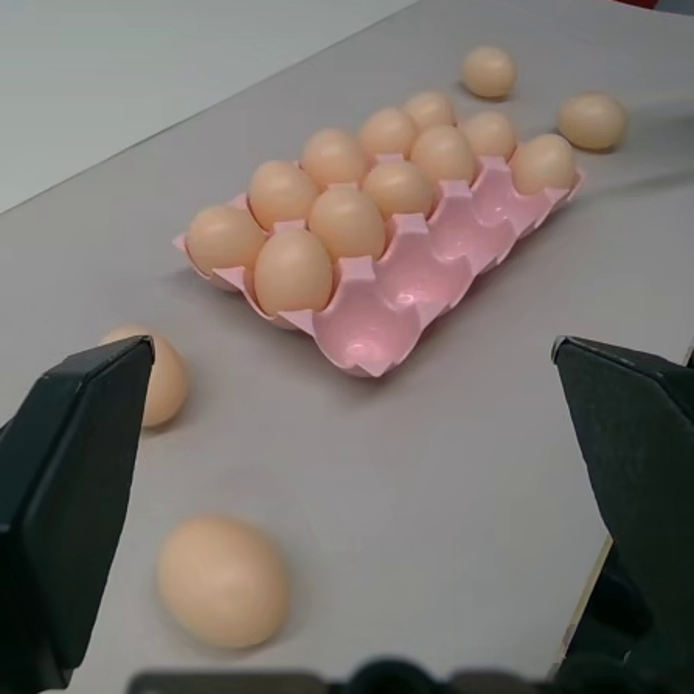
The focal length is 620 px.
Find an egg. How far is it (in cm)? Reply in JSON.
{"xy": [222, 573], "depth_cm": 18.4}
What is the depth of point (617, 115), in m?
0.423
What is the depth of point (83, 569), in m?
0.072
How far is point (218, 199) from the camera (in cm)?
38.7
